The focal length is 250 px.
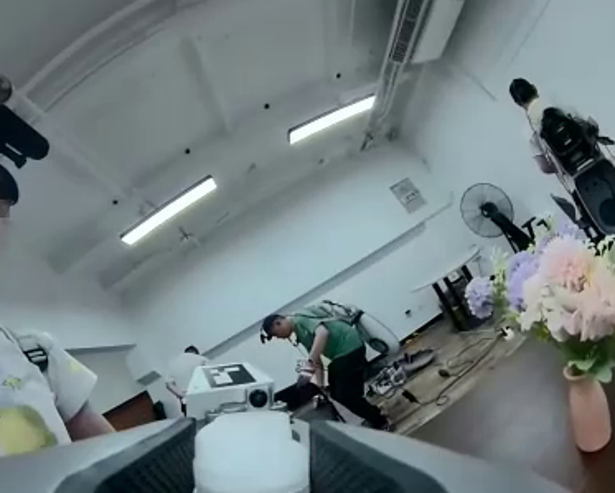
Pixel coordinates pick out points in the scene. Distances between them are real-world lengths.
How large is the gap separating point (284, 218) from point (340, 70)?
6.719ft

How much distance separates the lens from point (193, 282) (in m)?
3.373

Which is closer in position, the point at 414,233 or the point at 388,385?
the point at 388,385

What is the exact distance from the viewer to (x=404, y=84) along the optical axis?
331.4 centimetres

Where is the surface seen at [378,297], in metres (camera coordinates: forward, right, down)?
(3.498, 1.012, 0.694)

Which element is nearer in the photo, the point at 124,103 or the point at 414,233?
the point at 124,103

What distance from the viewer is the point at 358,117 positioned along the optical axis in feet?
11.543

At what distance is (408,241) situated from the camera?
3721mm

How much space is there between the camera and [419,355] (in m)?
2.587

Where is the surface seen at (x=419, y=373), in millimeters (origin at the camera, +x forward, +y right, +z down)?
(2308, 1193, 1232)

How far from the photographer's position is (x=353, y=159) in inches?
157.52

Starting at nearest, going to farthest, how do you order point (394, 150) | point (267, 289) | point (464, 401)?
1. point (464, 401)
2. point (267, 289)
3. point (394, 150)

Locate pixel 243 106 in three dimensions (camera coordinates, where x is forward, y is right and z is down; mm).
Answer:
(2531, -626, -1522)

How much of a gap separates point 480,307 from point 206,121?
280.8 centimetres

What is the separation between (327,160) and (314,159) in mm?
193

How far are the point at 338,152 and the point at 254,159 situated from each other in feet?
4.060

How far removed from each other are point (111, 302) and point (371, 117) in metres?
4.581

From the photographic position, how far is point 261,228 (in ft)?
11.934

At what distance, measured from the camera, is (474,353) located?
203.8 centimetres

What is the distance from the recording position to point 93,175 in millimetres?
1951

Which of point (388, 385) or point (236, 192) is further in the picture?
point (236, 192)

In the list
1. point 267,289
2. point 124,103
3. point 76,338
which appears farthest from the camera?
point 267,289

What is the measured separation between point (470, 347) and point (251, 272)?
2796mm
